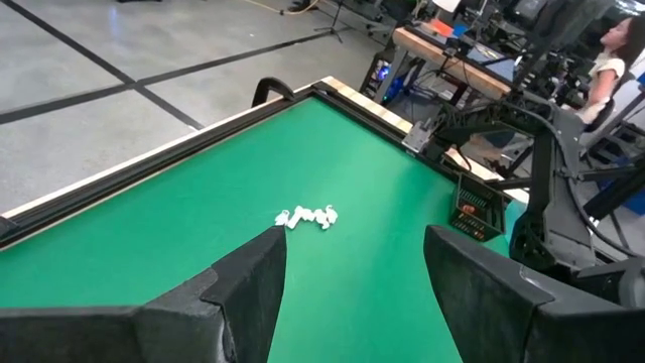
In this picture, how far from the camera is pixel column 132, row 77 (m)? 1.967 m
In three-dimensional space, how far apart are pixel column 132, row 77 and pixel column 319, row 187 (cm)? 189.0 cm
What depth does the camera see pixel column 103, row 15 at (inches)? 95.3 in
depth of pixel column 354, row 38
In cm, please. 410.2 cm
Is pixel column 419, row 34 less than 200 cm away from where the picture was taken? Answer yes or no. yes
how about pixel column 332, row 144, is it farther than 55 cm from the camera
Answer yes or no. yes
